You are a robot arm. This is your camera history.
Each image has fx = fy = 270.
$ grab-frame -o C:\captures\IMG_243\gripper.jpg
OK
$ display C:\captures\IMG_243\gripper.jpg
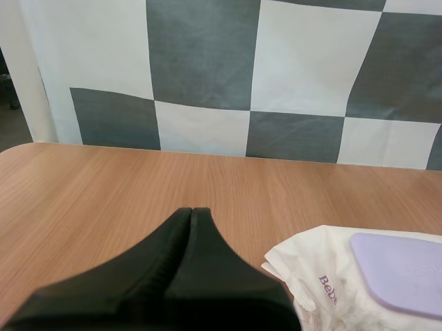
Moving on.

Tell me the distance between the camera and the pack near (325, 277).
About 21.5 centimetres
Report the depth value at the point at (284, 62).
About 39.4 centimetres
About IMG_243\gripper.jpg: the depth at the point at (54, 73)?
About 42.4 centimetres
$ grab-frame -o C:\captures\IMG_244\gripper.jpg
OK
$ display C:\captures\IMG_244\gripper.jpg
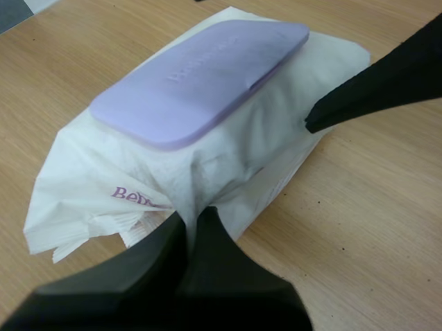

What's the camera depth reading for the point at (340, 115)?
About 10.5 centimetres
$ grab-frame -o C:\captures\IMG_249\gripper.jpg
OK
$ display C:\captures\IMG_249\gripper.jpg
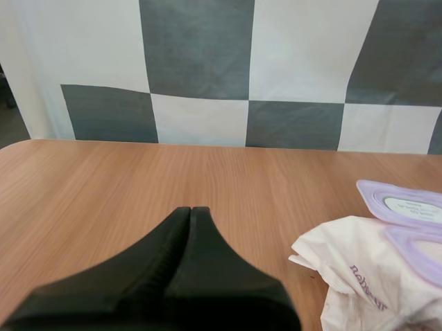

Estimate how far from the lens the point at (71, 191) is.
About 34.6 centimetres
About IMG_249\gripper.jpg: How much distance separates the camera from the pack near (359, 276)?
About 17.7 centimetres
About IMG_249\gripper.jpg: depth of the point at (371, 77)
About 39.8 centimetres
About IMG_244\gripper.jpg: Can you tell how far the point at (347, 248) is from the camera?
About 17.4 centimetres
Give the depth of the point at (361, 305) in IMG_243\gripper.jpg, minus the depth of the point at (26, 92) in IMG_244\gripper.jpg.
-7.8 centimetres
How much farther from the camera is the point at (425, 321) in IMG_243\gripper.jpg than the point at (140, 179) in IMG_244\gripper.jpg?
3.2 centimetres
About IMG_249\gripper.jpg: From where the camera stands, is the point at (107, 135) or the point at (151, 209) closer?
The point at (151, 209)
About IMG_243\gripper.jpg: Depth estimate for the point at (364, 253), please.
About 19.5 centimetres
